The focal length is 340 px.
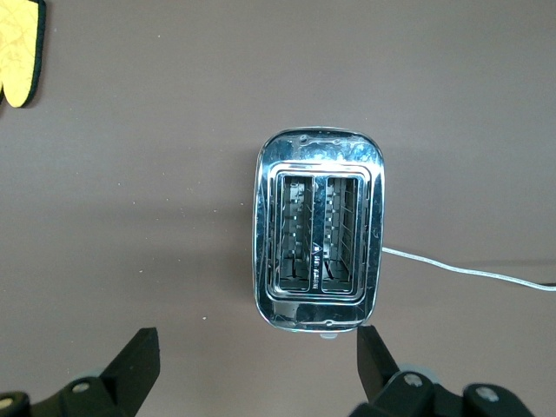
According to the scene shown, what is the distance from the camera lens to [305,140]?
0.388 meters

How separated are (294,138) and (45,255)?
51.3 cm

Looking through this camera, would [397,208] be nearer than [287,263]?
No

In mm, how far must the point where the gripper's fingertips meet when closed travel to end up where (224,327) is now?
472

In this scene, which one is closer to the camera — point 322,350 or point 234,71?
point 234,71

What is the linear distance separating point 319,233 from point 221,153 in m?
0.255

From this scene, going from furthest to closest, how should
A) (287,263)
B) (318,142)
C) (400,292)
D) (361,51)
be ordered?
(400,292) → (361,51) → (287,263) → (318,142)

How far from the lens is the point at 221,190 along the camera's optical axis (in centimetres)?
57.6

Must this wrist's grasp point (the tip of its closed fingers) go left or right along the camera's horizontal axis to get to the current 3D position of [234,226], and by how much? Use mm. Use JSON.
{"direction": "left", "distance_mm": 69}

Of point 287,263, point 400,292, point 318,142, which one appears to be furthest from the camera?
point 400,292

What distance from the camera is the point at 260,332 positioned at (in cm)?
60.0

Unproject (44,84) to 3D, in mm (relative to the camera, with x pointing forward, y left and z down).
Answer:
(570, 403, -215)

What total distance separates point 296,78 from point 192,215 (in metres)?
0.290

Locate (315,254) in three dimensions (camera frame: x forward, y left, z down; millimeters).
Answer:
(403, -43, 54)

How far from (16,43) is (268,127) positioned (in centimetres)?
43.9

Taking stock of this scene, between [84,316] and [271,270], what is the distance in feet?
1.372

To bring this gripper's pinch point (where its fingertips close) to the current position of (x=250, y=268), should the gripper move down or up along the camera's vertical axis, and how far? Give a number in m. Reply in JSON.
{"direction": "down", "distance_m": 0.042}

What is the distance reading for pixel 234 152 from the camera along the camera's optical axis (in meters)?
0.569

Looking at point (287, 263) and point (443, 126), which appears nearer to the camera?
point (287, 263)

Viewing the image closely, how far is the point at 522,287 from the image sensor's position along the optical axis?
0.570 metres

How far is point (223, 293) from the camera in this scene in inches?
23.43

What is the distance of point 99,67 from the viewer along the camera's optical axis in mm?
564

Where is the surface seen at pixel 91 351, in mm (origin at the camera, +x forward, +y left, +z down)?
(616, 349, 262)

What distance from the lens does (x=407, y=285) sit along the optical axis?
57.9 centimetres

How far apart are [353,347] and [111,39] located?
67.2 centimetres

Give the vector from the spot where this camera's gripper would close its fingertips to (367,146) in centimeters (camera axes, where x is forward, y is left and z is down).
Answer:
(21.9, -11.0, -13.2)

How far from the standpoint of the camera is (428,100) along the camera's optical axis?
0.546 meters
